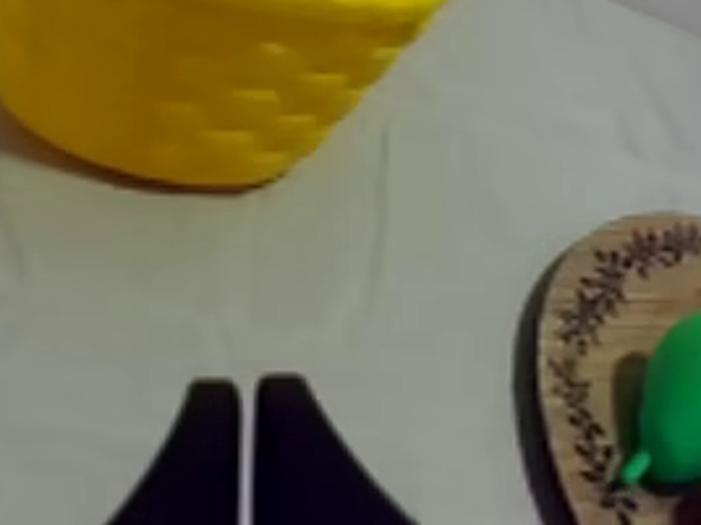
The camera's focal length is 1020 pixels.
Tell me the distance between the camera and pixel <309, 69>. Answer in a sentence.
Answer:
Pixel <309, 69> has a depth from the camera of 363 mm.
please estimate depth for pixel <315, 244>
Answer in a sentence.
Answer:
The camera is separated from pixel <315, 244> by 427 mm.
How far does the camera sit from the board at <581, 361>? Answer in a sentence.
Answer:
Seen from the camera, the board at <581, 361> lies at a depth of 424 mm.
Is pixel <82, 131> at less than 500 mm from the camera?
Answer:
yep
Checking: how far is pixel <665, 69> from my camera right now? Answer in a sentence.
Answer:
The distance from the camera to pixel <665, 69> comes out to 696 mm.
